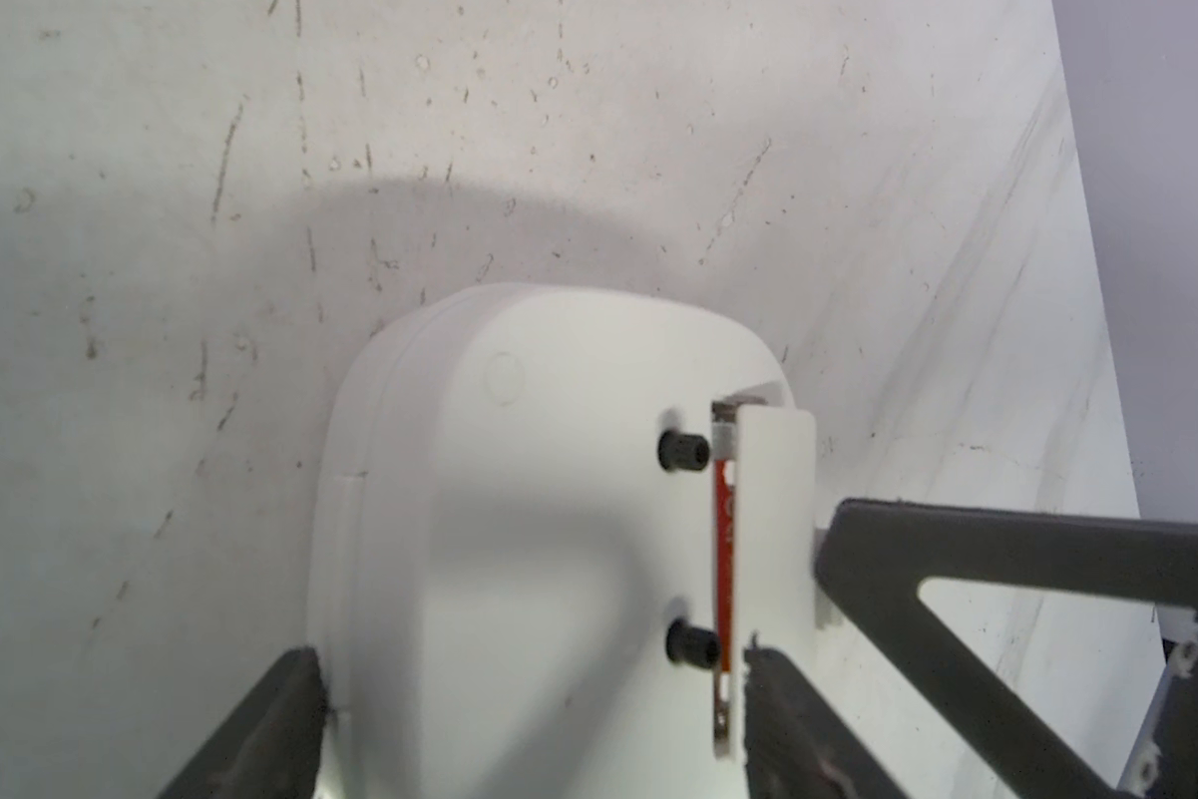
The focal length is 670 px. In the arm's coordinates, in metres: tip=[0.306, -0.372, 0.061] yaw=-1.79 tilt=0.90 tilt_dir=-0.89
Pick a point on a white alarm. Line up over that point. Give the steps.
White alarm: at (513, 550)
Going straight down, the gripper lands at: (541, 688)
Offset right in the picture ≈ -0.005 m
Offset up in the picture ≈ 0.018 m
Picture right, in the arm's axes = (cos(yaw), sin(yaw)) = (cos(-1.79), sin(-1.79)) = (-0.217, -0.976)
Picture up, in the arm's axes = (-sin(yaw), cos(yaw)) = (0.976, -0.217)
Move = offset right × picture right + offset up × picture up = -0.005 × (-0.217, -0.976) + 0.018 × (0.976, -0.217) = (0.019, 0.001) m
Target = tip + move = (0.306, -0.372) + (0.019, 0.001) = (0.325, -0.371) m
Length of the move = √(0.019² + 0.001²) = 0.019 m
Lined up already (within 0.02 m)? 0.019 < 0.02, so yes
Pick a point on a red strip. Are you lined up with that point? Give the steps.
Red strip: at (722, 539)
Going straight down, the gripper lands at: (541, 688)
Offset right in the picture ≈ 0.040 m
Offset up in the picture ≈ 0.016 m
Picture right, in the arm's axes = (cos(yaw), sin(yaw)) = (cos(-1.79), sin(-1.79)) = (-0.217, -0.976)
Picture up, in the arm's axes = (-sin(yaw), cos(yaw)) = (0.976, -0.217)
Move = offset right × picture right + offset up × picture up = 0.040 × (-0.217, -0.976) + 0.016 × (0.976, -0.217) = (0.007, -0.043) m
Target = tip + move = (0.306, -0.372) + (0.007, -0.043) = (0.313, -0.415) m
Length of the move = √(0.007² + (-0.043)²) = 0.044 m
Lined up (within 0.02 m)? 0.044 ≥ 0.02, so no
